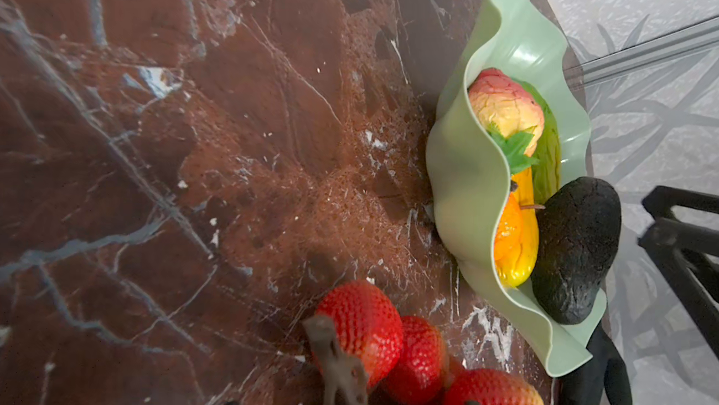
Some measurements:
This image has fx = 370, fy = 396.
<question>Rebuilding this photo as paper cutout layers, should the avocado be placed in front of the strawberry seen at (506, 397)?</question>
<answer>no</answer>
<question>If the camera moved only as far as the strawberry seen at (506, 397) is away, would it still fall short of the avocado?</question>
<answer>yes</answer>
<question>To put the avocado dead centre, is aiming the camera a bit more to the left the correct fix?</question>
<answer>no</answer>
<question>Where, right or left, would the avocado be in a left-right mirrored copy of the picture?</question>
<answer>left</answer>
